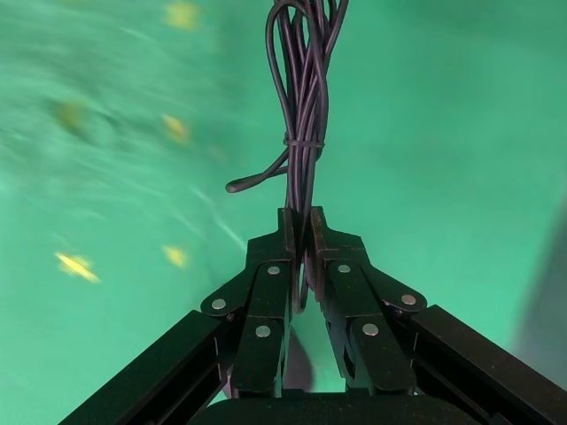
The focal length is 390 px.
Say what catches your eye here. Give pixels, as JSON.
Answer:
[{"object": "thin black cord", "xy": [303, 97]}]

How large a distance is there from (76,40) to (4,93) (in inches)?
1.78

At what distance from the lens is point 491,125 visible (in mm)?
269

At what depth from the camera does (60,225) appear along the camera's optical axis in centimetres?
22.0

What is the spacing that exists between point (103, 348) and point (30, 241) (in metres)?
0.086

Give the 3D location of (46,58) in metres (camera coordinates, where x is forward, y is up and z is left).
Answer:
(0.192, 0.078, 0.120)

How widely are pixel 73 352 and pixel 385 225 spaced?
8.78 inches

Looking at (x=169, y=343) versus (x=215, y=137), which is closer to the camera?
(x=169, y=343)

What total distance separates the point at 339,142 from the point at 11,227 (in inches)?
7.73

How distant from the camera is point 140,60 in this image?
0.666ft

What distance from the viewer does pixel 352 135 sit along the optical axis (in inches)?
9.52

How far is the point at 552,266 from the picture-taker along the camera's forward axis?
32.1 centimetres

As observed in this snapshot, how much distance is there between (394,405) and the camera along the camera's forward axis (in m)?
0.065

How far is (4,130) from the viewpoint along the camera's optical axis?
19.7 cm

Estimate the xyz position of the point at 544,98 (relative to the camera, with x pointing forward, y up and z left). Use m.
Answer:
(0.272, 0.080, -0.183)

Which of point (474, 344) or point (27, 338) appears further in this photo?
point (27, 338)

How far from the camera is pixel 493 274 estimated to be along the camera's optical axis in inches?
12.06

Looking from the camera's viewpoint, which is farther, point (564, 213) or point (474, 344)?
point (564, 213)
